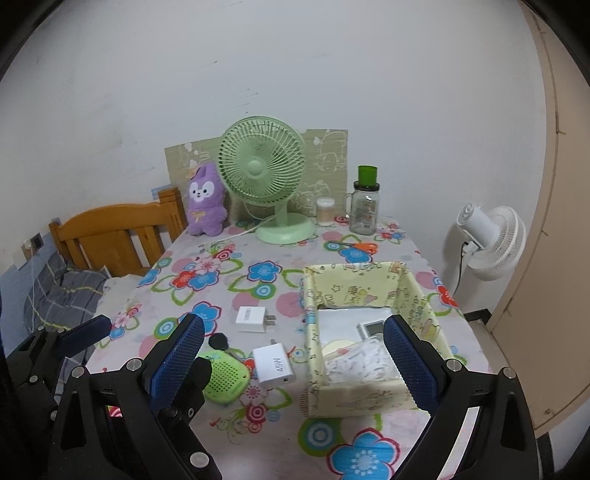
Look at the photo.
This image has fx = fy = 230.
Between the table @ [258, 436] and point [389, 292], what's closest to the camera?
table @ [258, 436]
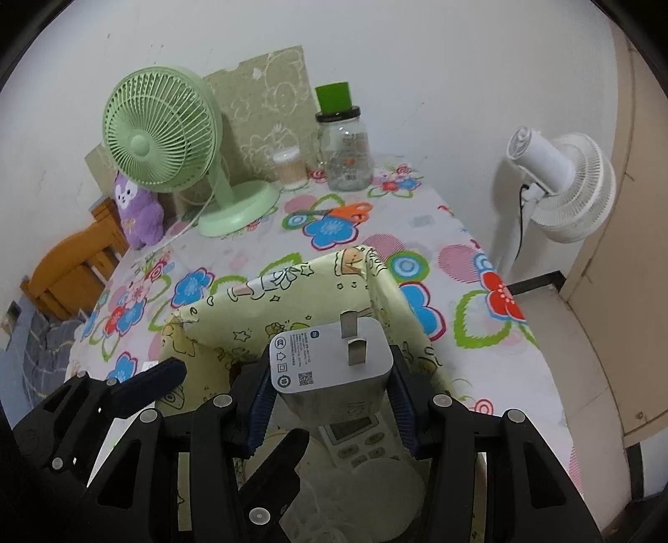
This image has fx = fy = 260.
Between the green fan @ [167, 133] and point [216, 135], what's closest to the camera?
green fan @ [167, 133]
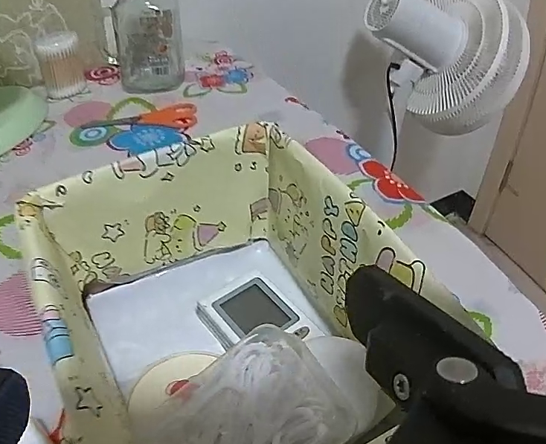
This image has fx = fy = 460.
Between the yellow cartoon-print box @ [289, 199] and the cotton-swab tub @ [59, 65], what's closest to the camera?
yellow cartoon-print box
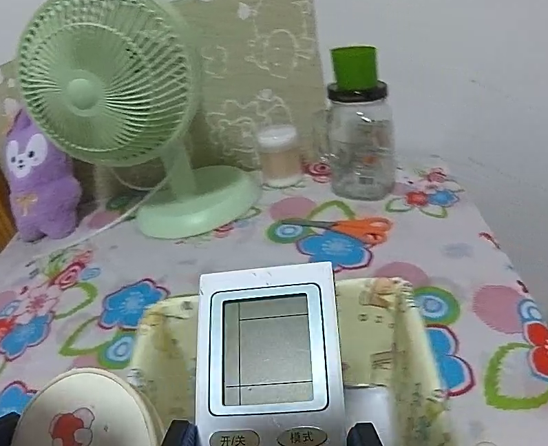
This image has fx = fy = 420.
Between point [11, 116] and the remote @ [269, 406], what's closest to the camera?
remote @ [269, 406]
